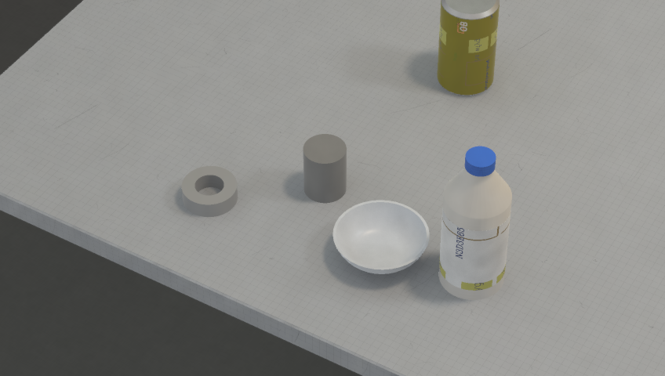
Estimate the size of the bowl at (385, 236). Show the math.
True size ≈ 10.1 cm
Opposite edges: (333, 236), (429, 236)
Size in pixels = 429 - 333 = 96 px
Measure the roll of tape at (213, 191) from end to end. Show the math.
True size ≈ 6.0 cm
Opposite edges: (182, 191), (237, 191)
Size in pixels = 237 - 182 = 55 px
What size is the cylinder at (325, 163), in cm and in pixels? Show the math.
True size ≈ 7.5 cm
Opposite edges: (325, 134), (325, 202)
Size in pixels = 202 - 134 = 68 px
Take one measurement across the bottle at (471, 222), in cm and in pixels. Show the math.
True size ≈ 6.7 cm
Opposite edges: (441, 221), (509, 225)
Size in pixels = sqrt((509 - 441)^2 + (225 - 221)^2) = 68 px
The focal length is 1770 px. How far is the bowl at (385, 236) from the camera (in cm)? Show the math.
Depth = focal length * true size / size in pixels = 1770 * 10.1 / 96 = 186.2 cm
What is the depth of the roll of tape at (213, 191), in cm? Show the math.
Depth = focal length * true size / size in pixels = 1770 * 6.0 / 55 = 193.1 cm
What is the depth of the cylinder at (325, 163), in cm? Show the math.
Depth = focal length * true size / size in pixels = 1770 * 7.5 / 68 = 195.2 cm
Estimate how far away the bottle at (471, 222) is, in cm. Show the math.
Depth = focal length * true size / size in pixels = 1770 * 6.7 / 68 = 174.4 cm
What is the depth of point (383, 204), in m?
1.90
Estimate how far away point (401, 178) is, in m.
1.96
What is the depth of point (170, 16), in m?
2.17
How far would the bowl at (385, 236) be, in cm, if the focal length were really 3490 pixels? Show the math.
Depth = focal length * true size / size in pixels = 3490 * 10.1 / 96 = 367.2 cm
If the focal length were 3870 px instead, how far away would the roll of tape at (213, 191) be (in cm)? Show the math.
Depth = focal length * true size / size in pixels = 3870 * 6.0 / 55 = 422.2 cm
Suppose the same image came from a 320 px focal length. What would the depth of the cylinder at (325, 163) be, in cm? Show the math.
Depth = focal length * true size / size in pixels = 320 * 7.5 / 68 = 35.3 cm
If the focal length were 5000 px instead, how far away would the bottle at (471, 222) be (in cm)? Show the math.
Depth = focal length * true size / size in pixels = 5000 * 6.7 / 68 = 492.6 cm
